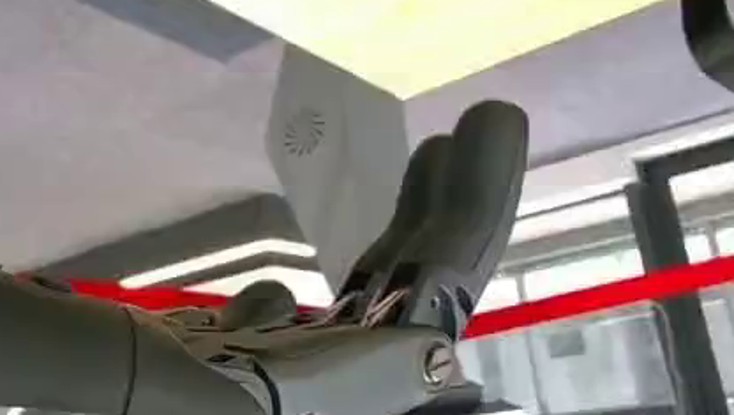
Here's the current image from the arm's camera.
The point at (96, 15) or the point at (143, 173), farther from camera?
The point at (143, 173)
How far away does the point at (731, 115) sit from the point where this was shot? Roughly is fine. Don't use digits.
Two hundred ninety centimetres
Nearer to camera: the point at (632, 152), or the point at (7, 168)?
The point at (7, 168)
How far away does the point at (648, 212) sit from the point where this was shot? Roughly is fine. Don't use digits.
Three hundred eleven centimetres
How far away from the viewer does the point at (115, 27) sit? Roughly is fine. Don't use digits.
One hundred seventy-seven centimetres
